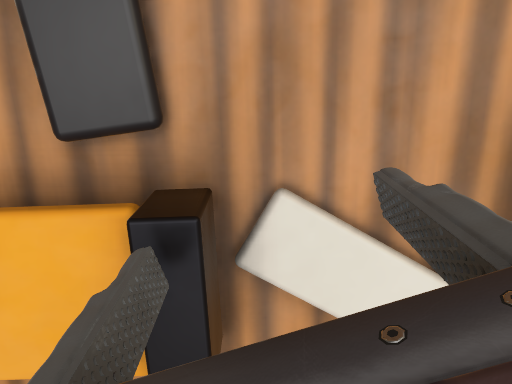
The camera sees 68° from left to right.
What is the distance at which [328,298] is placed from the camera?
10.57 inches

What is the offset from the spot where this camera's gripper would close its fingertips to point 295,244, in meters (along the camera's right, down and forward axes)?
(0.021, 0.016, 0.072)

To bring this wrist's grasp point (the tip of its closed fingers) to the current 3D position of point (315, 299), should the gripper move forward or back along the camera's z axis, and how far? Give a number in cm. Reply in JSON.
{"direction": "forward", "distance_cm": 8.4}

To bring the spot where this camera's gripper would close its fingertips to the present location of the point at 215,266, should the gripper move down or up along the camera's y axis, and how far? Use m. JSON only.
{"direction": "down", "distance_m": 0.032}

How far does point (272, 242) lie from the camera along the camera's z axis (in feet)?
0.842

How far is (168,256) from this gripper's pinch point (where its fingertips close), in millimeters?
59

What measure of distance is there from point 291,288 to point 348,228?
0.058m

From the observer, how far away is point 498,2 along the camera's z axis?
0.739ft

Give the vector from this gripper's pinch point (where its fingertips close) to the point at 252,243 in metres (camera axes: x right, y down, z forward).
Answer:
(-0.008, 0.016, 0.073)

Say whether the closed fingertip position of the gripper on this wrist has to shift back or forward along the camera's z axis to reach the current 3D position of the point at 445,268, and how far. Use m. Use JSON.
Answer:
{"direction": "back", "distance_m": 0.066}

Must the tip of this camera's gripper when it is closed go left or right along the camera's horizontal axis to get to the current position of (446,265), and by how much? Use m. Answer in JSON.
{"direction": "right", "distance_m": 0.053}

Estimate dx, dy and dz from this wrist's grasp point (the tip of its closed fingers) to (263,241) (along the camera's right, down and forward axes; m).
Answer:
(0.000, 0.014, 0.072)

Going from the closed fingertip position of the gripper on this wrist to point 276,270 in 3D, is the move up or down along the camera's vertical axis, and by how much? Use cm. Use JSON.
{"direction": "down", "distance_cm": 3.5}

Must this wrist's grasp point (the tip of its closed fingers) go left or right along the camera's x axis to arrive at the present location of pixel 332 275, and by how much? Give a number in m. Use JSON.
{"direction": "right", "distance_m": 0.048}

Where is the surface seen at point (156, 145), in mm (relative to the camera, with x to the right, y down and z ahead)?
(-65, -31, 250)

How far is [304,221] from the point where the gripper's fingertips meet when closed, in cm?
7.3

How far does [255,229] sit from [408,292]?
11.7 cm

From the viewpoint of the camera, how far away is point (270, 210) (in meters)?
0.251

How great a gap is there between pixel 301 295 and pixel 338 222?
0.194 feet

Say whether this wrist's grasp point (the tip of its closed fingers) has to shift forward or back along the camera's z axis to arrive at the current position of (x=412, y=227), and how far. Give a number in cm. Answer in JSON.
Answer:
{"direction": "back", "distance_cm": 4.5}
